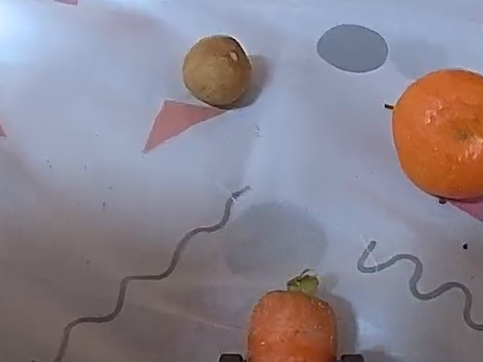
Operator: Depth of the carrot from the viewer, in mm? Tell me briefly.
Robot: Depth: 117 mm.
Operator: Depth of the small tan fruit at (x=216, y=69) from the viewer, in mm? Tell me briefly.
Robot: Depth: 184 mm.
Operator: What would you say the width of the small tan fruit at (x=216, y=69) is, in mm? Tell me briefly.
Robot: Something like 25 mm.
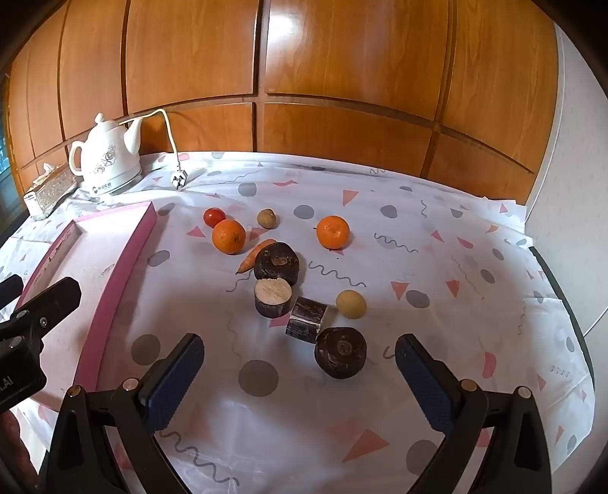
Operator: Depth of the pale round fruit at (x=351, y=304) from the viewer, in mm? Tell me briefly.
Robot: Depth: 205 mm.
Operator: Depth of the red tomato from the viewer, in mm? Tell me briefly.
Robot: Depth: 288 mm.
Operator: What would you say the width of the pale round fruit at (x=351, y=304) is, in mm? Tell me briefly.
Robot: Something like 30 mm.
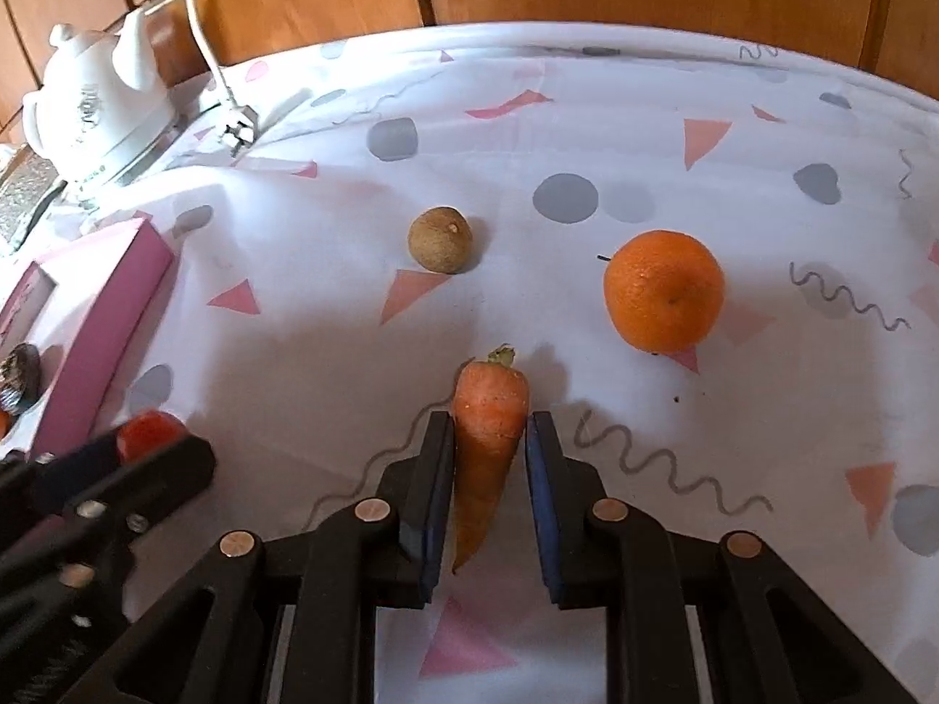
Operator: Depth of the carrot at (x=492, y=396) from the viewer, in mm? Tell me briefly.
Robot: Depth: 116 mm.
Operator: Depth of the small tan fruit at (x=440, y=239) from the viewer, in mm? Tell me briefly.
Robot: Depth: 170 mm.
